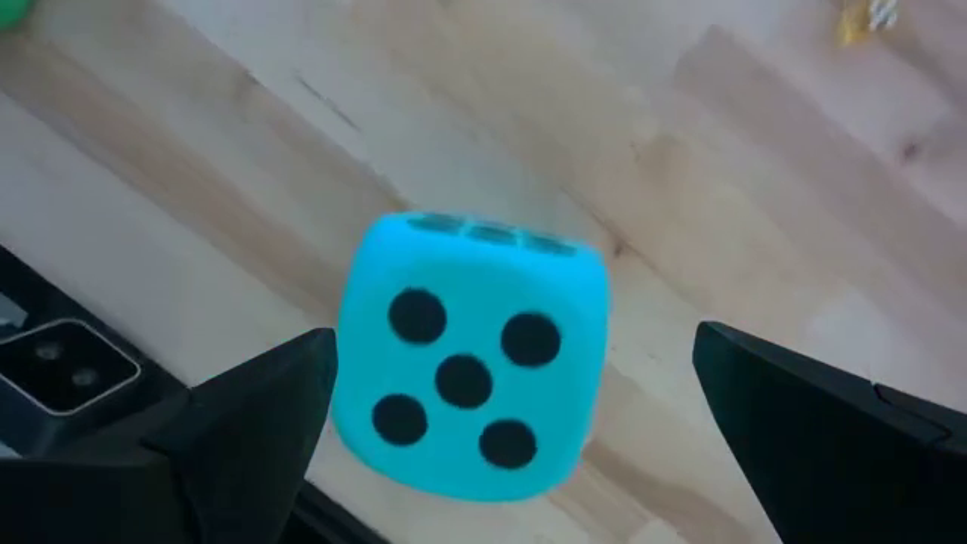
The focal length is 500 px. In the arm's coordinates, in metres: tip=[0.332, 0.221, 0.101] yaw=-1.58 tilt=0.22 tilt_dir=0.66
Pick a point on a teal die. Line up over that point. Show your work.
Teal die: pixel (472, 334)
Spot straight below the gripper: (535, 314)
Offset right in the picture ≈ -0.017 m
Offset up in the picture ≈ -0.006 m
Picture right, in the arm's axes = (cos(yaw), sin(yaw)) = (cos(-1.58), sin(-1.58)) = (-0.009, -1.000)
Picture up, in the arm's axes = (-sin(yaw), cos(yaw)) = (1.000, -0.009)
Move = offset right × picture right + offset up × picture up = -0.017 × (-0.009, -1.000) + (-0.006) × (1.000, -0.009) = (-0.006, 0.017) m
New position = tip + move = (0.332, 0.221) + (-0.006, 0.017) = (0.326, 0.238) m
Length of the move = √((-0.006)² + 0.017²) = 0.018 m
Lined up before moving (within 0.02 m)? 0.018 < 0.02, so yes
